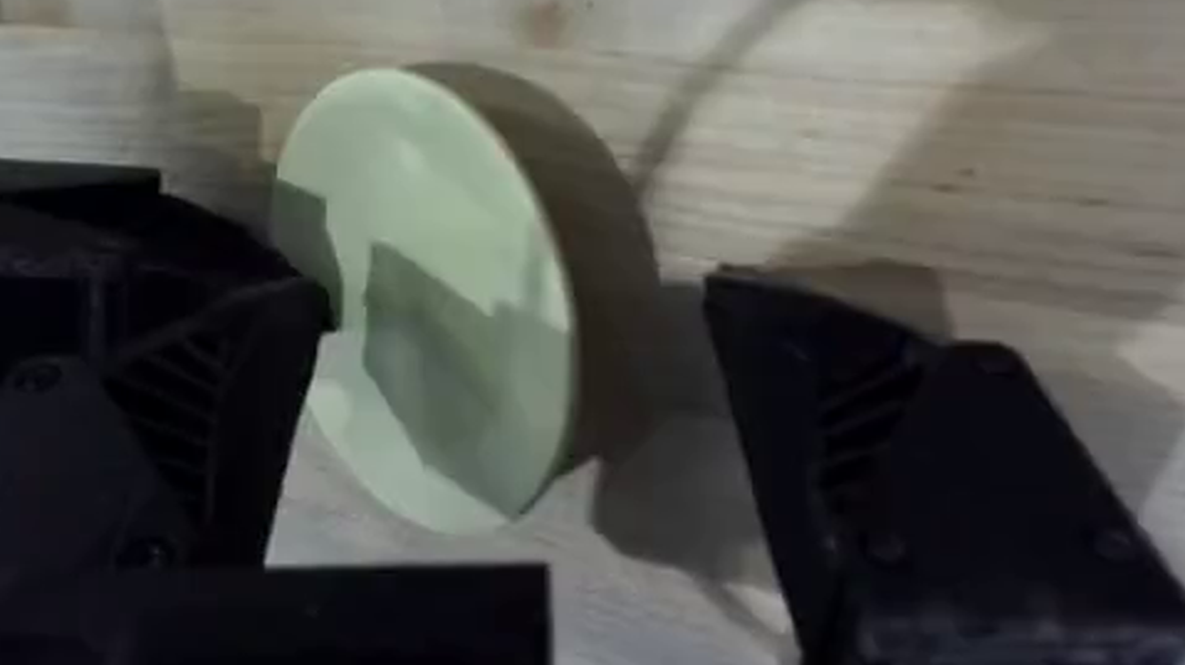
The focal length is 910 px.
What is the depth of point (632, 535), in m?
0.229
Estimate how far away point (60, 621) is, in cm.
10.1
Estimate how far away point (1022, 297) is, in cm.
17.9
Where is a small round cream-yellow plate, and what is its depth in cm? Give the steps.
Location: (409, 223)
Edges: (381, 70), (476, 530)
Apparent size = √((476 − 381)² + (530 − 70)²) = 470 px
Real size ≈ 11.2 cm
Distance from the camera = focal length × real size / apparent size = 910 × 11.2 / 470 = 21.7 cm
